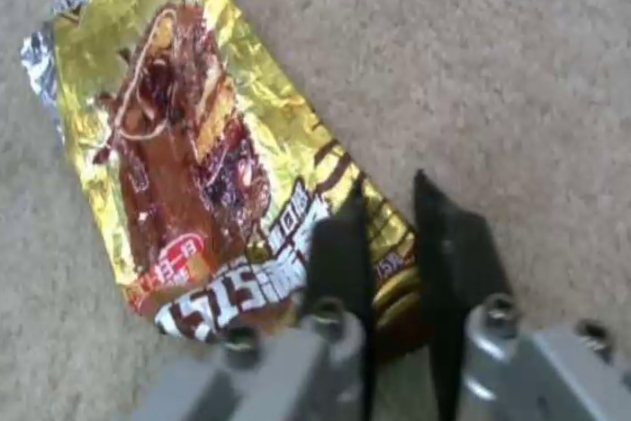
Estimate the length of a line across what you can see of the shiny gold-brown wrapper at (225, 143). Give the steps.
Real size ≈ 7.6 cm
Opposite edges: (104, 238), (296, 89)
Size in pixels = √((296 − 104)² + (238 − 89)²) = 243 px
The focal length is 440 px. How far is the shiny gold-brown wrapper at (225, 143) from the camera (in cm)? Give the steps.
Depth = focal length × real size / size in pixels = 440 × 7.6 / 243 = 13.8 cm
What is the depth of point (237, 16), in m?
0.159
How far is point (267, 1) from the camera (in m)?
0.189
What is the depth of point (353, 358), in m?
0.080
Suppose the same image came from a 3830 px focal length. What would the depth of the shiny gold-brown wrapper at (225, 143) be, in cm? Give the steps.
Depth = focal length × real size / size in pixels = 3830 × 7.6 / 243 = 119.8 cm
